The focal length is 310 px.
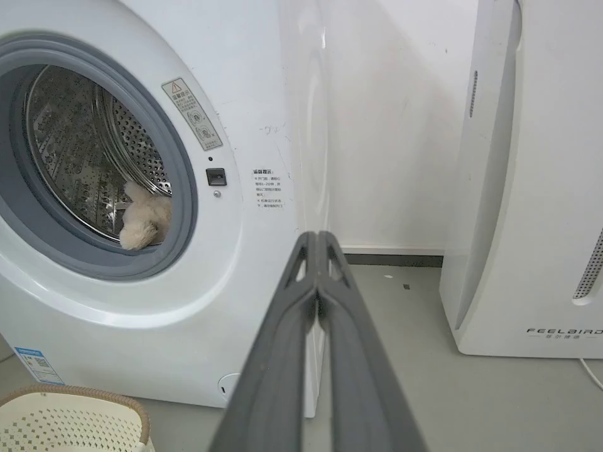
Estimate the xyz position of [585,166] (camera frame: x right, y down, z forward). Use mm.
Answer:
(408, -85, 419)

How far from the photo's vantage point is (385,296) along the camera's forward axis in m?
0.866

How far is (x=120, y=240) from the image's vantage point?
1.749 ft

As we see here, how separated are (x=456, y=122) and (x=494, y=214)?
320mm

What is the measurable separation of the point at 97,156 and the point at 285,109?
455mm

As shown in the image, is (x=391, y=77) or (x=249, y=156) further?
(x=391, y=77)

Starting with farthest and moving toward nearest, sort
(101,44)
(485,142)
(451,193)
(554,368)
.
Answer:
(451,193), (554,368), (485,142), (101,44)

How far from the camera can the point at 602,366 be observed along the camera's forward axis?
60.0 centimetres

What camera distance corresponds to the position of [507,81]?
1.384 ft

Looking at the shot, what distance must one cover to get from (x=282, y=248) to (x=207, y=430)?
416 mm

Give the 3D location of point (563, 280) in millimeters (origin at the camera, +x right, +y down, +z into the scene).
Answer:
(457, 95, 515)

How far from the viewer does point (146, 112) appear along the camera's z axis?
1.151 ft

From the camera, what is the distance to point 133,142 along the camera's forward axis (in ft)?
1.970

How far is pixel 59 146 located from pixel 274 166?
1.437 ft

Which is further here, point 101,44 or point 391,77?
point 391,77

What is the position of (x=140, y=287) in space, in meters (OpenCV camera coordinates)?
(-0.253, 0.097, 0.493)

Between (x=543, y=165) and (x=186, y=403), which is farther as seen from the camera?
(x=186, y=403)

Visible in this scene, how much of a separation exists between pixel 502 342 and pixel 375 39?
0.714 m

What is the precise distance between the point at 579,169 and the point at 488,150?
0.124 meters

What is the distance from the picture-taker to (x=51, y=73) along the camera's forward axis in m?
0.442

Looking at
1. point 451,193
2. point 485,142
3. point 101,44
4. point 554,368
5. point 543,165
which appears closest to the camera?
point 101,44

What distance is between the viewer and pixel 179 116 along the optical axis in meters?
0.349

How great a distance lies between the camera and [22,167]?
1.617 feet
